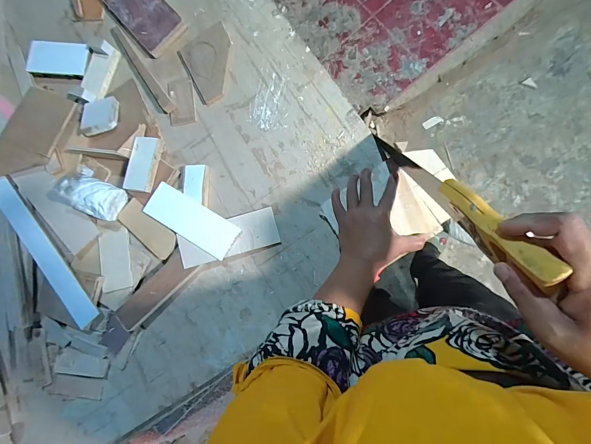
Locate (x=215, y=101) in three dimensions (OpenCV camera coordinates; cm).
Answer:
(-15.0, -22.7, 57.3)

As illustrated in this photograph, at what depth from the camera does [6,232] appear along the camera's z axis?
0.580m

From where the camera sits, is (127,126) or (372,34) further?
(372,34)

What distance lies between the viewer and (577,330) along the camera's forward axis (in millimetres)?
203

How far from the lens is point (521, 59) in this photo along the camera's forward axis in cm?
107.6

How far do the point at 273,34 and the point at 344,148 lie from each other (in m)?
0.257

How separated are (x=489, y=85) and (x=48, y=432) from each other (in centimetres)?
155.4

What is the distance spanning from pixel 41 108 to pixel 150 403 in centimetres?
61.1

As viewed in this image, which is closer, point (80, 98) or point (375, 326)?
point (375, 326)

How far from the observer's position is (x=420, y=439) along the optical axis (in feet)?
0.587

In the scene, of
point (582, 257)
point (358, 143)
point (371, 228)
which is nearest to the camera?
point (582, 257)

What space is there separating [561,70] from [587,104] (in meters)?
0.146

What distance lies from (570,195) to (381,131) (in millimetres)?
661

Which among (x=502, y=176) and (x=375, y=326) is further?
(x=502, y=176)

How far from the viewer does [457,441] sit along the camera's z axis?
0.567 ft

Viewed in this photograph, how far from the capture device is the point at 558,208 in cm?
103.0

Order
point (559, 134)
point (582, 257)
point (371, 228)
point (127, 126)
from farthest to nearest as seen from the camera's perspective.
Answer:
point (559, 134), point (127, 126), point (371, 228), point (582, 257)

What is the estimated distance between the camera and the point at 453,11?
1.037 meters

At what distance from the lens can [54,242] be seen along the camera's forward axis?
57.6 cm

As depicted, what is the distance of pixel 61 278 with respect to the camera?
556 millimetres

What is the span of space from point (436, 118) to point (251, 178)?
2.974ft

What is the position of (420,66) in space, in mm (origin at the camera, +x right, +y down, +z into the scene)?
(432, -538, 1056)

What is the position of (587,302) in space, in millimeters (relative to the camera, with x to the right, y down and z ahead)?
(190, 52, 199)
